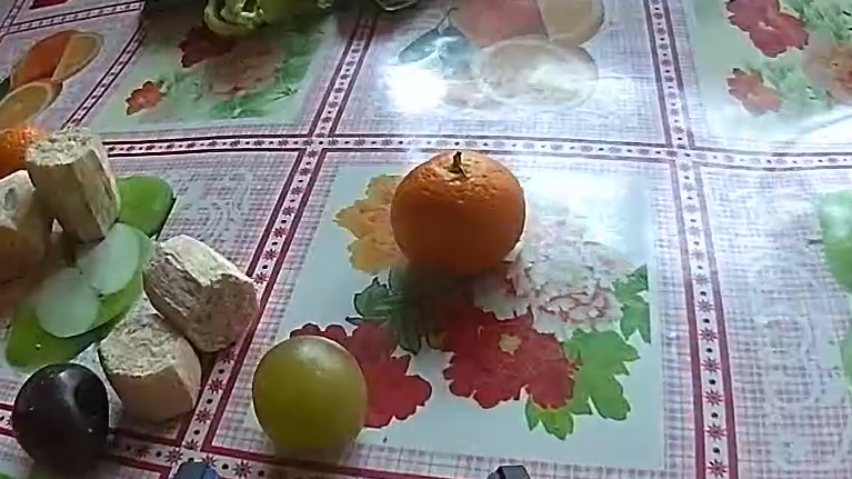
Is the dark plum at (61, 413) lost if only the left half of the frame is kept? No.
Drawing a vertical divider line midway between the dark plum at (61, 413) and the green-yellow fruit at (307, 395), which side of it is the dark plum at (61, 413) on, right or left? Left.
